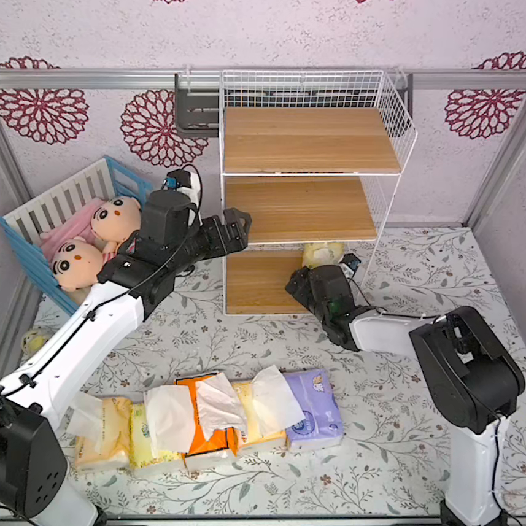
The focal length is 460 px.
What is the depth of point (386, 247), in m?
1.20
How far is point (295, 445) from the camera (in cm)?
83.7
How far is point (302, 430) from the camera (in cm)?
82.9
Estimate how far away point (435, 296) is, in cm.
109.6
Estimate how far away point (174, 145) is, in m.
1.10
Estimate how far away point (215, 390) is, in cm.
86.0
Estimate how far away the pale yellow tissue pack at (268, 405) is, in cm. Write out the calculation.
True size ≈ 10.5 cm
Opposite edges: (240, 409), (295, 401)
Size in the image = √((295 - 240)² + (409 - 401)²) = 56 px
Distance from the camera = focal length · true size / size in the image = 460 · 10.5 / 56 = 86.2 cm
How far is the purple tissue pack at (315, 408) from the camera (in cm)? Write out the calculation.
True size ≈ 14.3 cm
Opposite edges: (315, 369), (315, 447)
Size in the image = 447 - 369 = 78 px
Distance from the camera = focal length · true size / size in the image = 460 · 14.3 / 78 = 84.3 cm
